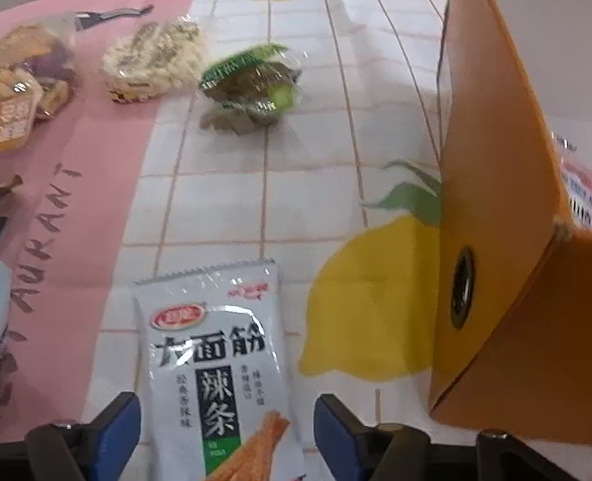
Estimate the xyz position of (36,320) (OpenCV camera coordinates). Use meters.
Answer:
(-0.120, 0.036, 0.195)

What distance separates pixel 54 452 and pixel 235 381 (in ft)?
0.35

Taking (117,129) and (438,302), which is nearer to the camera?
(438,302)

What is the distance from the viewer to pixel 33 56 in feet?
0.88

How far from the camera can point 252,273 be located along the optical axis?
0.679 feet

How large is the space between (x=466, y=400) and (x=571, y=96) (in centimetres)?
22.1

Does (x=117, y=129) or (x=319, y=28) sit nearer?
(x=117, y=129)

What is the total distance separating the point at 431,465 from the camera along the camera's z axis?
82mm

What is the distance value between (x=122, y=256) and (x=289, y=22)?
0.24 meters

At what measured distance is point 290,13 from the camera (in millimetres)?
361

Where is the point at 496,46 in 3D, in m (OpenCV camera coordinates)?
(0.063, -0.061, 0.129)

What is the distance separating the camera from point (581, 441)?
0.15m

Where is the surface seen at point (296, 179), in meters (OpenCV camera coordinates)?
(0.000, -0.031, 0.242)

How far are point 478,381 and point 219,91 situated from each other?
0.628 feet

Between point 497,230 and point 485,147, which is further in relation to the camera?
point 485,147

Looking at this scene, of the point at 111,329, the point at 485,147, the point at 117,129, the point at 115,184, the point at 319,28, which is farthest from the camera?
the point at 319,28

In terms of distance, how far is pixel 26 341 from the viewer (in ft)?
0.62

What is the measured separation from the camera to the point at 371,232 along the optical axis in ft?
0.72

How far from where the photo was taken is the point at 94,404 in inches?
6.71

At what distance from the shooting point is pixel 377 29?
33.7cm

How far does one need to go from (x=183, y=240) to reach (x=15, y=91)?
162 mm

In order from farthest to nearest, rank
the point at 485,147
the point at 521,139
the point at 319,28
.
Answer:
the point at 319,28, the point at 485,147, the point at 521,139

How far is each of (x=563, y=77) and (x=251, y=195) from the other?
0.21 meters
